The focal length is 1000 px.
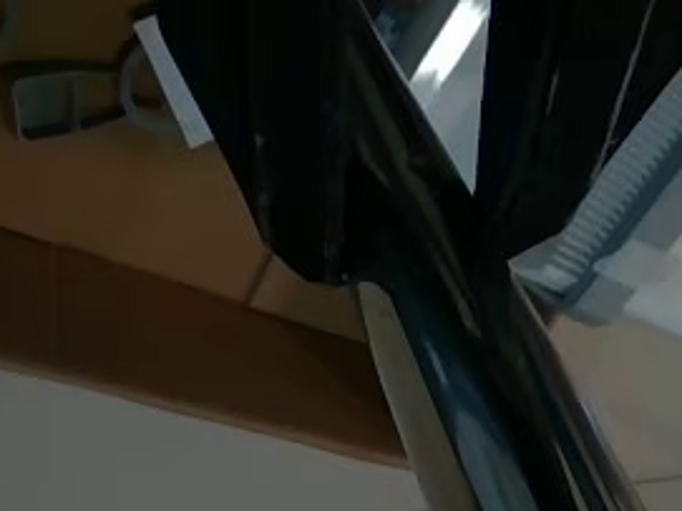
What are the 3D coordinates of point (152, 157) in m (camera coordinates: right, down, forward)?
(-0.137, -0.070, 0.720)

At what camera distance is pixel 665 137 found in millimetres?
500

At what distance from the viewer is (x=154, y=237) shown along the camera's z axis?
747 millimetres

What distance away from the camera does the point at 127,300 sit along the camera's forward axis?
0.704 metres

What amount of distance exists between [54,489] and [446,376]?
0.800 m

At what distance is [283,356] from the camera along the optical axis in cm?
74.5

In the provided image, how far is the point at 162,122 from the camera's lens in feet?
2.267

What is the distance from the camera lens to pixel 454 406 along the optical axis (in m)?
0.092

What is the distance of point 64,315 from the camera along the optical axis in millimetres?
643

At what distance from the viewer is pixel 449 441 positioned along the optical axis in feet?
0.301

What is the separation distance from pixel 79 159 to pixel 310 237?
639 mm

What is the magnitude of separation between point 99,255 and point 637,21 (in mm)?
695

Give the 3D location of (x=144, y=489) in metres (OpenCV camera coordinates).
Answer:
(-0.174, 0.203, 0.851)

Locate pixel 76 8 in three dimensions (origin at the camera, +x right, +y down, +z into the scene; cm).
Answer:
(-17.2, -15.8, 65.7)

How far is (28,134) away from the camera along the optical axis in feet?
2.182
